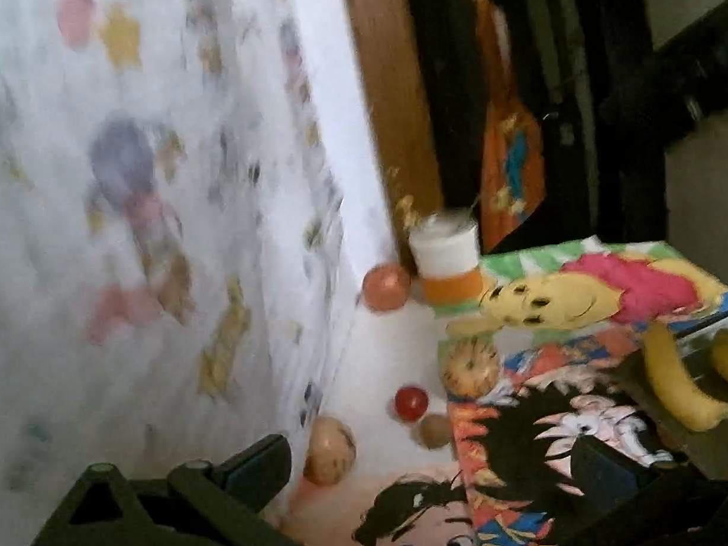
Rotating the picture 90 degrees counterclockwise, which would sit farther right, the reddish apple or the small red fruit @ (410, 403)?
=> the small red fruit
Which image half, left or right, should the arm drop a lid in so it is on the other side from the part of the patterned cloth @ (131, 188)?
=> right
Was the camera aimed too far right to have the patterned cloth @ (131, 188) centred?
=> yes
